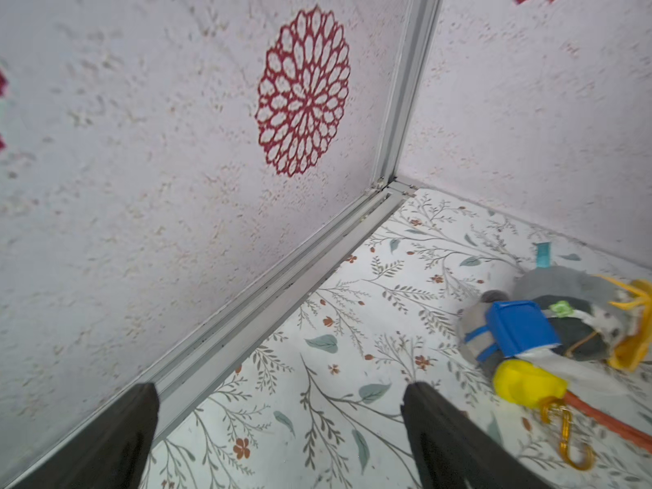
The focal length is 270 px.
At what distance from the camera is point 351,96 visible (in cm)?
39.2

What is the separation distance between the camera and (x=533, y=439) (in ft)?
0.798

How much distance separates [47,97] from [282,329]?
248 mm

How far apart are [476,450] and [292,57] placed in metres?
0.311

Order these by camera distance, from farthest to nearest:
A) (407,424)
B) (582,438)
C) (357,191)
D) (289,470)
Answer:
(357,191) > (582,438) > (289,470) > (407,424)

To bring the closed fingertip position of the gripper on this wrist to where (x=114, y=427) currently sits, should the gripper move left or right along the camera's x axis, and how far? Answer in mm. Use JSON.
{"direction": "left", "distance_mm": 41}

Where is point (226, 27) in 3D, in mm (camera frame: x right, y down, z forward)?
(-79, -161, 206)

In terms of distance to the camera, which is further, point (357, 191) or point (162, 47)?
point (357, 191)

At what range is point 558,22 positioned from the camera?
14.44 inches

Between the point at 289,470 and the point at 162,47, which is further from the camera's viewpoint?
the point at 289,470

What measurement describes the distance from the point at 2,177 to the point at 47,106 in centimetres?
4.7

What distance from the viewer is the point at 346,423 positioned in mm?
232

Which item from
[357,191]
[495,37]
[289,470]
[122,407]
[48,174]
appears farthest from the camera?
[357,191]

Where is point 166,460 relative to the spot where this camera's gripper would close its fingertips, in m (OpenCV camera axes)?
(-0.108, 0.106, 0.101)

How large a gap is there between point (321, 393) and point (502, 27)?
18.87 inches

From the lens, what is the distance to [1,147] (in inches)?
5.03

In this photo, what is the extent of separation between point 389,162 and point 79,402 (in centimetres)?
55.5

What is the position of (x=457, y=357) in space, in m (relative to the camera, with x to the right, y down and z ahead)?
(0.123, 0.102, 0.285)

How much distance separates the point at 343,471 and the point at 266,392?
0.081 meters

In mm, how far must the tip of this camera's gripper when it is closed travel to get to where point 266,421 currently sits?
161

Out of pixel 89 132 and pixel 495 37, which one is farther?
pixel 495 37

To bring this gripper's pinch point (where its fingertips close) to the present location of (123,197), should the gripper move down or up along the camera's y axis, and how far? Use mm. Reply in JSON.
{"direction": "up", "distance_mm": 84}

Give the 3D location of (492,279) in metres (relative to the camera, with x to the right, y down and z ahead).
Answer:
(0.198, 0.039, 0.364)

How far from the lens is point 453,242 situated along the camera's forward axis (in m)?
0.409

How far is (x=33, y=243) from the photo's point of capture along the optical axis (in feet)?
0.514

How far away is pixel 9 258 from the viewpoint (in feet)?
0.489

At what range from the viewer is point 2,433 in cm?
18.7
